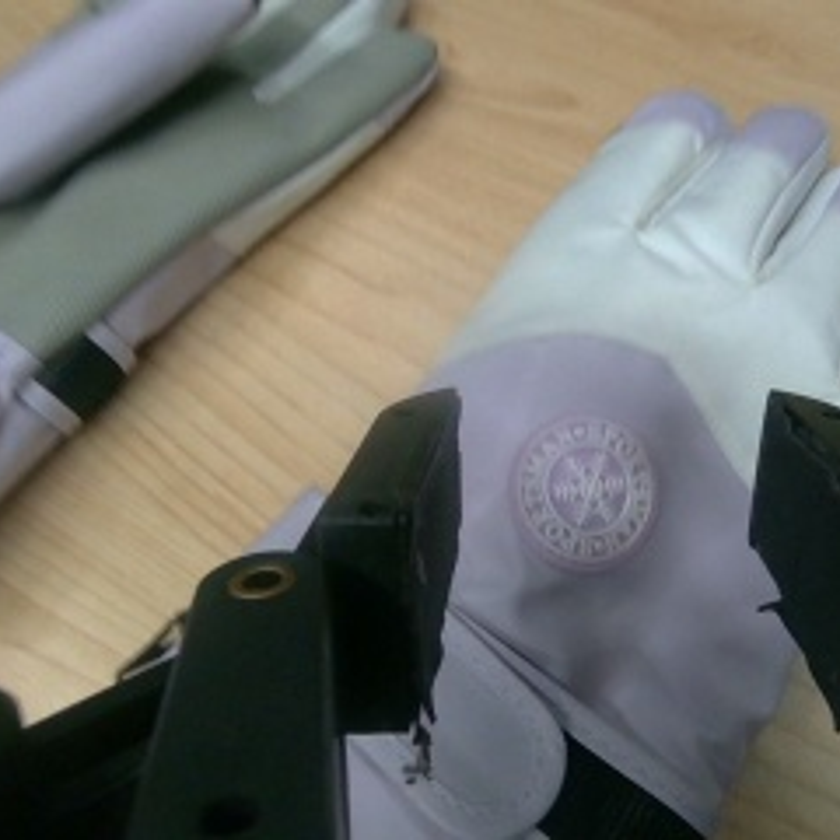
Operator: Of the round embossed badge near <582, 470> and the glove near <12, 239>, which one is farther from the camera?
Robot: glove
Operator: Judging by the image, how wide do you think the round embossed badge near <582, 470> is (cm)? Just the number.
Robot: 2.9
